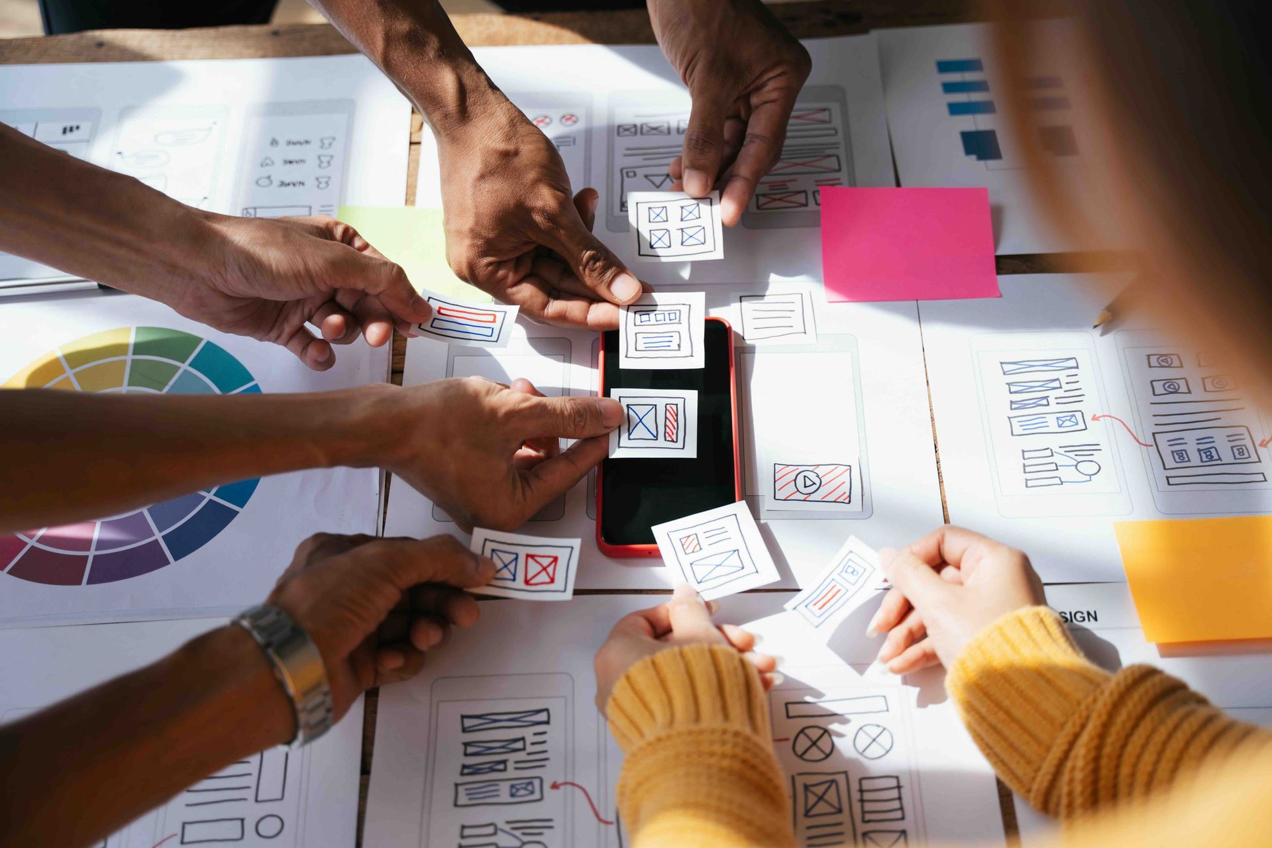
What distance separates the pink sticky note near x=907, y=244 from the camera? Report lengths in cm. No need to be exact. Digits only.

59

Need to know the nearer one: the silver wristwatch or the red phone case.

silver wristwatch

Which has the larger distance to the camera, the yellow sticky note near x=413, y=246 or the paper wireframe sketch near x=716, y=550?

yellow sticky note

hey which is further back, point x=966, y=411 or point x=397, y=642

point x=966, y=411

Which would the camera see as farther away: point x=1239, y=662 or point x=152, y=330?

point x=152, y=330

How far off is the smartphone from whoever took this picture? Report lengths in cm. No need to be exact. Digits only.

52

